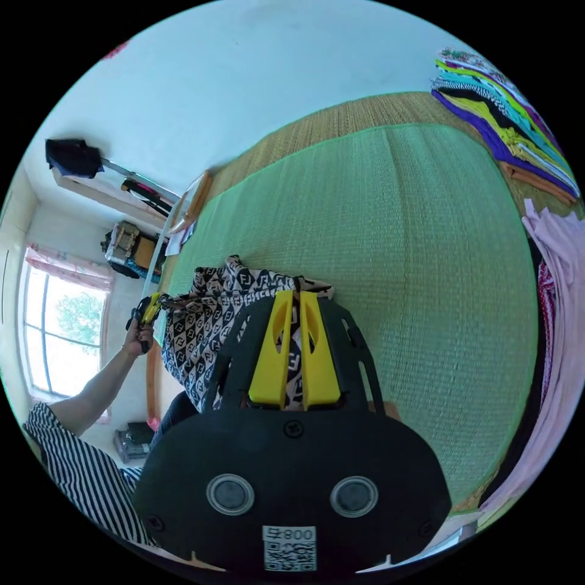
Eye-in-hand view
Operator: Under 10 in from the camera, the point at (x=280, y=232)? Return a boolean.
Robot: False
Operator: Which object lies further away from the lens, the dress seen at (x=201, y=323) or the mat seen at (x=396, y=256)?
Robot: The dress
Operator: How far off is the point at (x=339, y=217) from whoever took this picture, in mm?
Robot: 350 mm
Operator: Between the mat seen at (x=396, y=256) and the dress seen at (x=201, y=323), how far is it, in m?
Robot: 0.553 m
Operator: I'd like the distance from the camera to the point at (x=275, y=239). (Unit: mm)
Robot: 452 mm
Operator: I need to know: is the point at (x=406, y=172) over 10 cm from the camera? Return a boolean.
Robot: True
